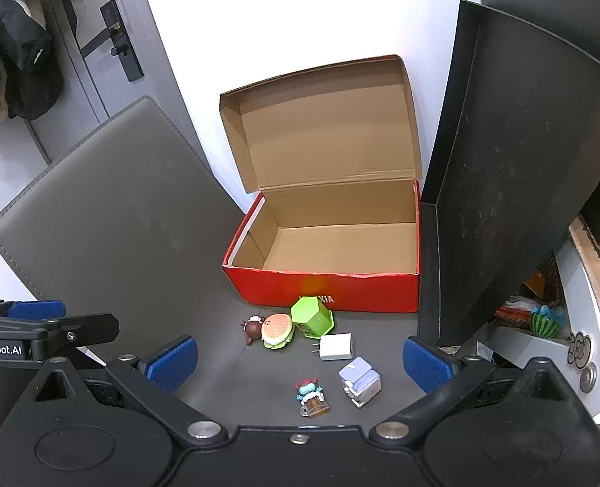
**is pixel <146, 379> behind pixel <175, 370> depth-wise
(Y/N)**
N

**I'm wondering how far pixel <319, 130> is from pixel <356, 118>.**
around 68 millimeters

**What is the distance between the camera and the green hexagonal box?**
around 374 millimeters

